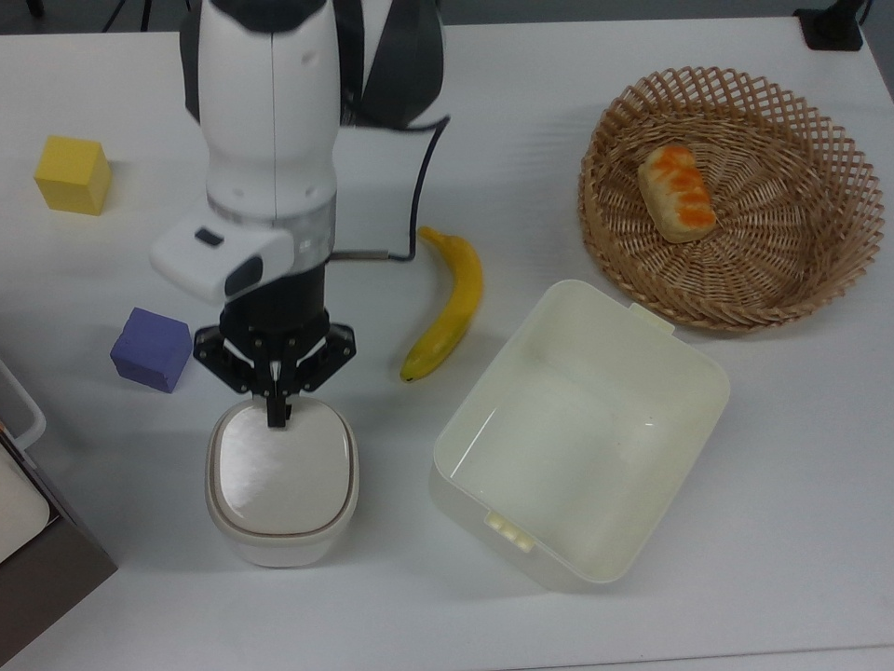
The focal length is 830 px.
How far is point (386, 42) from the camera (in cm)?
54.5
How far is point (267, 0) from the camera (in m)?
0.455
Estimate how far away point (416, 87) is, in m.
0.560
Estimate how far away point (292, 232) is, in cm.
53.1
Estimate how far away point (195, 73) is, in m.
0.528
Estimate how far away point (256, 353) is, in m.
0.629
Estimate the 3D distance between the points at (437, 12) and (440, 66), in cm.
3.5
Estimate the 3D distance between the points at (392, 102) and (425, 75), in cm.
2.8
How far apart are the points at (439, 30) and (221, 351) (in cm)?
28.1
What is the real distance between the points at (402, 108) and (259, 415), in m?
0.275
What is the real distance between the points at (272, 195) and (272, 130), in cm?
4.6
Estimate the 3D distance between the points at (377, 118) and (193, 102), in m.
0.133
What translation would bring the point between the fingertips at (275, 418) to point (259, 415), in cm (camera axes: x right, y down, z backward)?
-1.2, -0.5, 1.4
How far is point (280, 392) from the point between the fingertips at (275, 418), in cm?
4.6
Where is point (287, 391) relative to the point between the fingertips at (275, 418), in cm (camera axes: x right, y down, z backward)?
1.2, -2.6, 3.8
